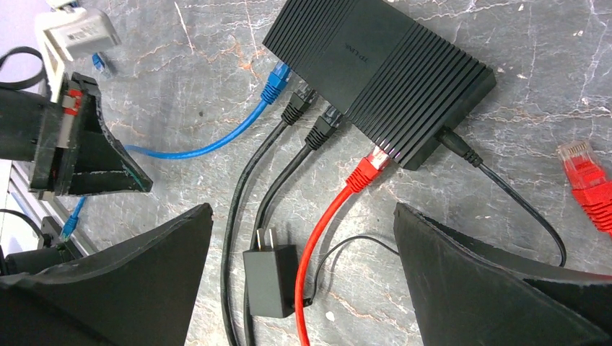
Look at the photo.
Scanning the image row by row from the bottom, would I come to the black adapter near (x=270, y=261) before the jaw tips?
yes
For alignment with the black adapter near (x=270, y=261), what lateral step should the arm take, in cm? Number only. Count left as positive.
+2.3
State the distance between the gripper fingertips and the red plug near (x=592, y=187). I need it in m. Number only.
0.133
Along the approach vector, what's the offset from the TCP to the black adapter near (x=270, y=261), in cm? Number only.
1.2
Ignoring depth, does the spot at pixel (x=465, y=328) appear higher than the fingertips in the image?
no
